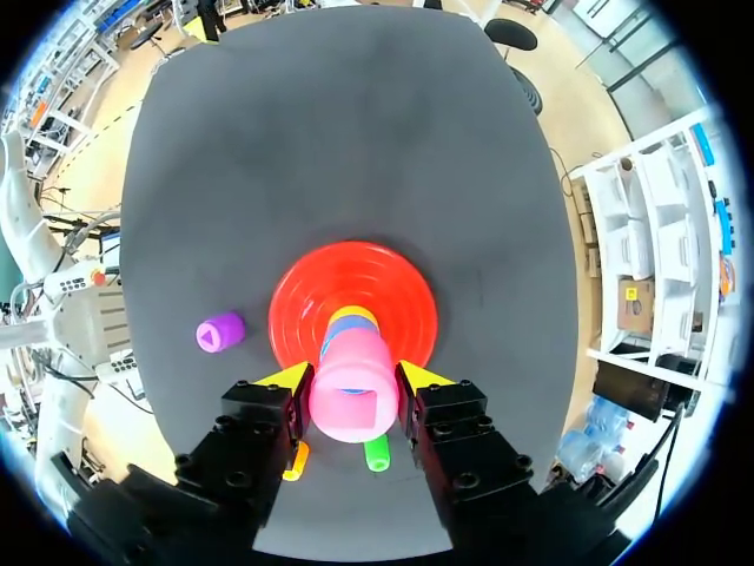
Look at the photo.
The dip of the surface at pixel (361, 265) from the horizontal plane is 4°.
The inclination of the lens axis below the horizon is 86°.
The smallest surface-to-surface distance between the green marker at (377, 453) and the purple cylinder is 177 millimeters.
